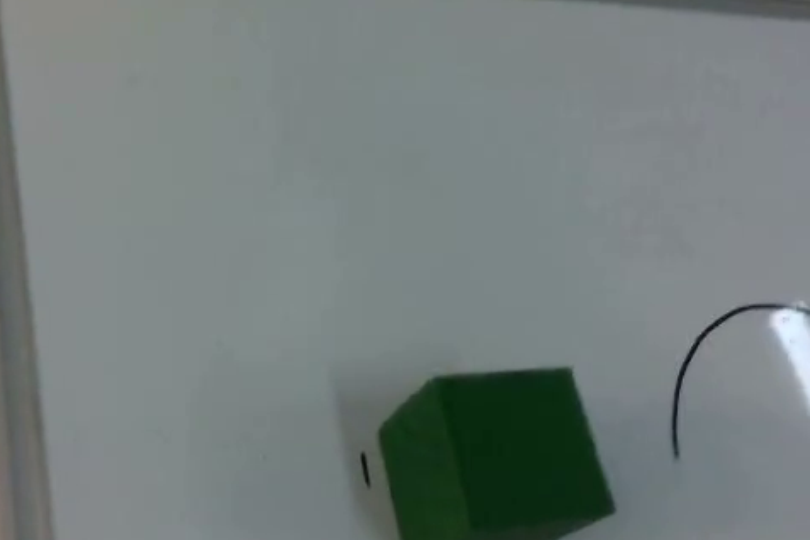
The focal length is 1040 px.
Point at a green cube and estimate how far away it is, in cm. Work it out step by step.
Pixel: (496, 464)
Edges: (387, 484), (593, 440)
Span in the image = √((593 - 387)² + (484 - 440)²) = 211 px
Physical span ≈ 6.9 cm
Distance from the camera = focal length × physical span / span in the image = 1040 × 6.9 / 211 = 34.0 cm
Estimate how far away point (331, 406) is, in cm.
36.3
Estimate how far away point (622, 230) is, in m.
0.442
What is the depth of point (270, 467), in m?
0.346
